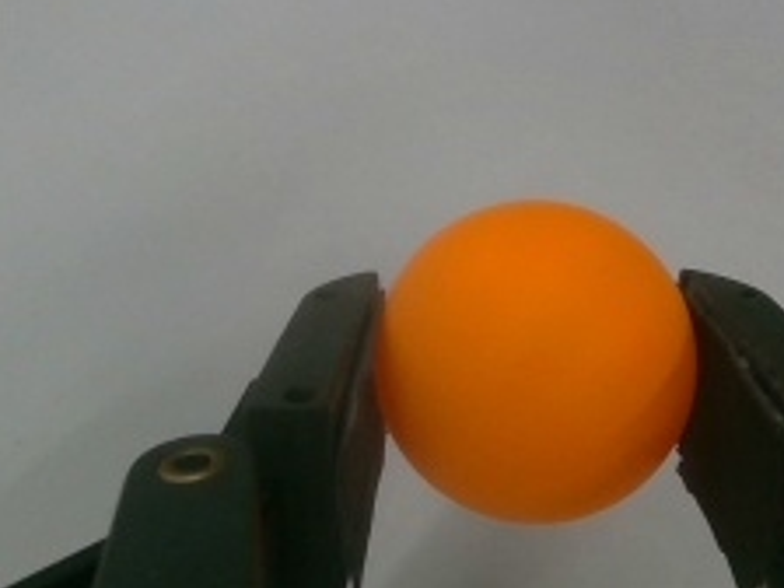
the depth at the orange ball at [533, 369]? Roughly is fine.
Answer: 0.07 meters.
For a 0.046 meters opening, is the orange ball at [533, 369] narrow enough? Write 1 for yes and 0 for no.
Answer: 1
